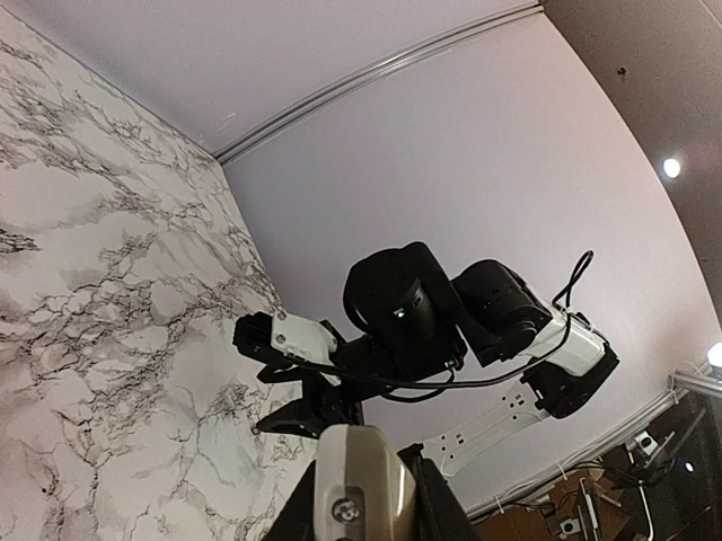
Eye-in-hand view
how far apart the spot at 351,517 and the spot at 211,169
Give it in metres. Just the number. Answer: 0.800
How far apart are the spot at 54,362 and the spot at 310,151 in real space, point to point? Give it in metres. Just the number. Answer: 0.735
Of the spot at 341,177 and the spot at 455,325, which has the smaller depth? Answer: spot at 455,325
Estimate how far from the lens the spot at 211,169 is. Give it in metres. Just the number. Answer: 0.737
